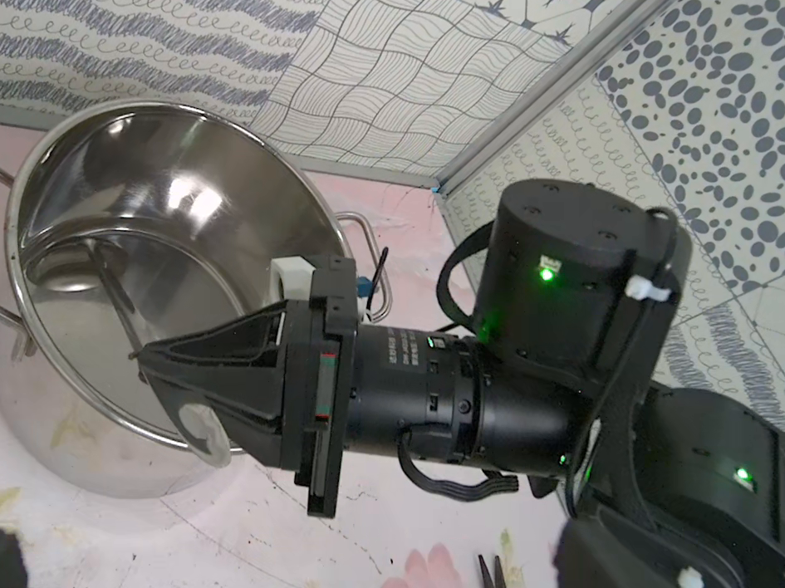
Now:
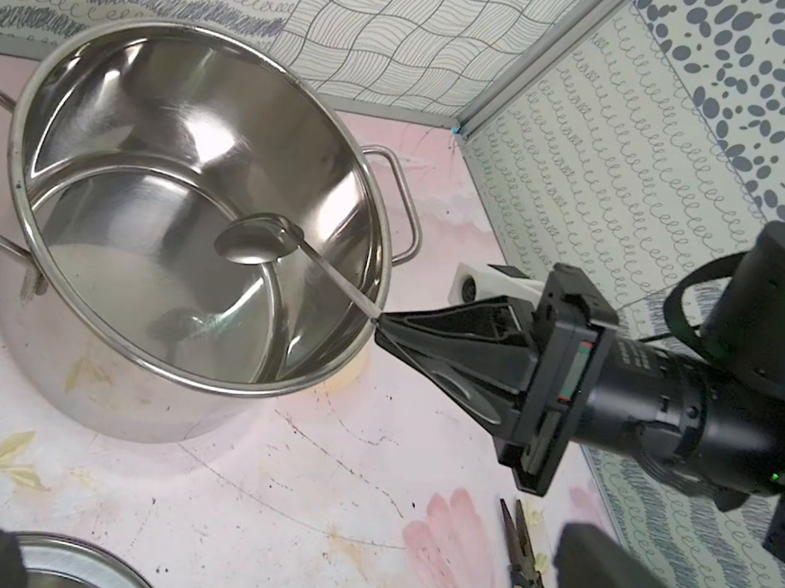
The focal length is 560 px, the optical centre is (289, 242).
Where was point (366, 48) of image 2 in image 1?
[347, 115]
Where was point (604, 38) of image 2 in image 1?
[570, 107]
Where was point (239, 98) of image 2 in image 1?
[223, 166]
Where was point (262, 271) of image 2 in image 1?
hidden
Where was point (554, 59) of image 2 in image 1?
[525, 124]
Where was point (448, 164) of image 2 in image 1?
[428, 222]
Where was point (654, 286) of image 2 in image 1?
hidden
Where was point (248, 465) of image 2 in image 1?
[228, 520]
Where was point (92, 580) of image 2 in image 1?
out of view
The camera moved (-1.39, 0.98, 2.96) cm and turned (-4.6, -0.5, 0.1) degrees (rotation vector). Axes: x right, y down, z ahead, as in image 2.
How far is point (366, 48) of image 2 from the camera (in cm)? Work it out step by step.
Match in image 1: (347, 115)
Lens distortion: small, but non-square pixels can throw off triangulation
Depth by eye ≈ 71.1 cm
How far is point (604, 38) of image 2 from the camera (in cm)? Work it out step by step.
Match in image 1: (570, 107)
Lens distortion: small, but non-square pixels can throw off triangulation
Depth by eye ≈ 75.0 cm
